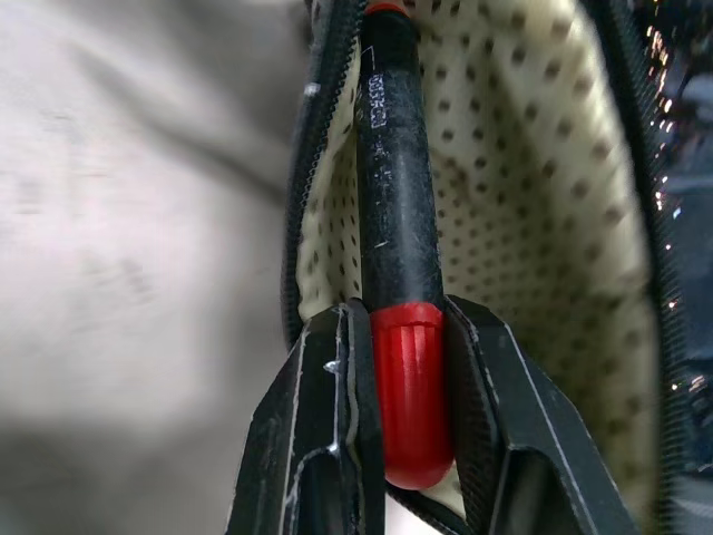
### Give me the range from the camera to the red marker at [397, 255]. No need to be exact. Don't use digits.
Ninety-two millimetres

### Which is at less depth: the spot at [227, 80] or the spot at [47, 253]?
The spot at [47, 253]

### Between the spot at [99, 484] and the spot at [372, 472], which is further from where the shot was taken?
The spot at [99, 484]

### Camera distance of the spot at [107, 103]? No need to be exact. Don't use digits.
One hundred twenty-five millimetres

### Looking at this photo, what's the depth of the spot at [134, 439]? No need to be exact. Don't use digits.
One hundred eighteen millimetres

